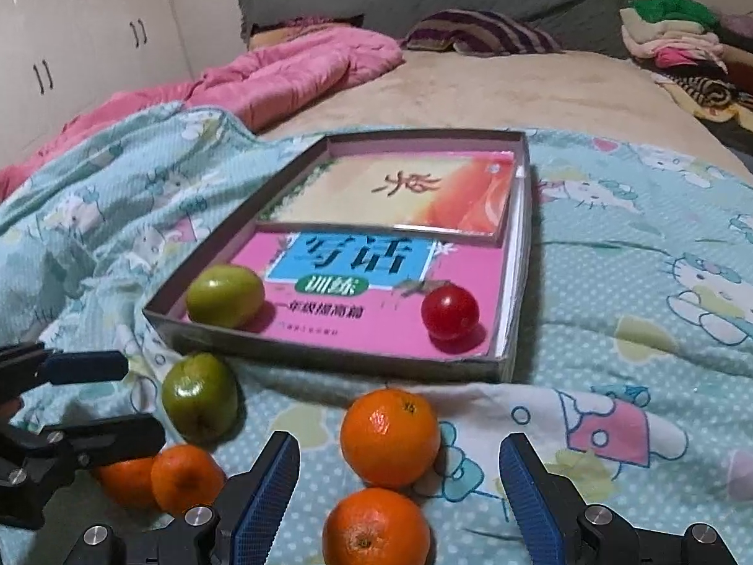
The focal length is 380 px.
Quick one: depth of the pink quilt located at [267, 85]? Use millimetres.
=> 583 mm
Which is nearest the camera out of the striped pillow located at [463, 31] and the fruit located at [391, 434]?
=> the fruit
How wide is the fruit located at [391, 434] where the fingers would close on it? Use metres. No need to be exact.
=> 0.04 m
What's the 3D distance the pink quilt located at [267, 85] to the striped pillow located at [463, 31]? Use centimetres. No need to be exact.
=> 93 cm
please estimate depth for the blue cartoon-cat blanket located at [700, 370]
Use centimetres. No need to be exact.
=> 15 cm
